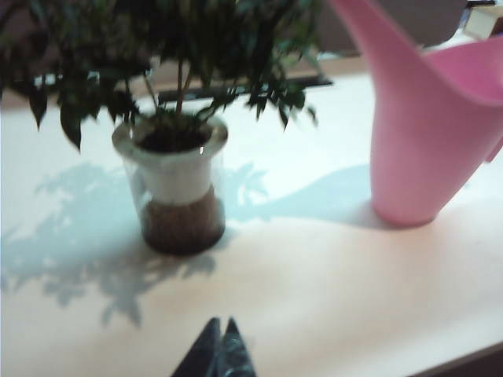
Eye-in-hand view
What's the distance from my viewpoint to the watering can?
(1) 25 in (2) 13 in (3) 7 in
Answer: (2) 13 in
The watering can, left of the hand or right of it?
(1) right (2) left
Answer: (1) right
